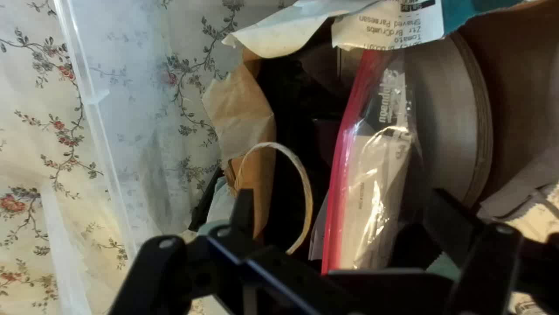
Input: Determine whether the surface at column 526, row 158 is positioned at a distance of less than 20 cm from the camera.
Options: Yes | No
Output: No
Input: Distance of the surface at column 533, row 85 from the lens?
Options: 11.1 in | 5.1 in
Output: 11.1 in
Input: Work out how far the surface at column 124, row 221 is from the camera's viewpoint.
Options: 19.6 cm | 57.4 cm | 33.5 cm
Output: 57.4 cm
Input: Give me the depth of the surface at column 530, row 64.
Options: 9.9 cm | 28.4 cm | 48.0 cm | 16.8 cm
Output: 28.4 cm
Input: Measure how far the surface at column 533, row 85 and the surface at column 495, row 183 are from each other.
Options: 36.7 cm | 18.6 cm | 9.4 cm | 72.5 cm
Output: 9.4 cm
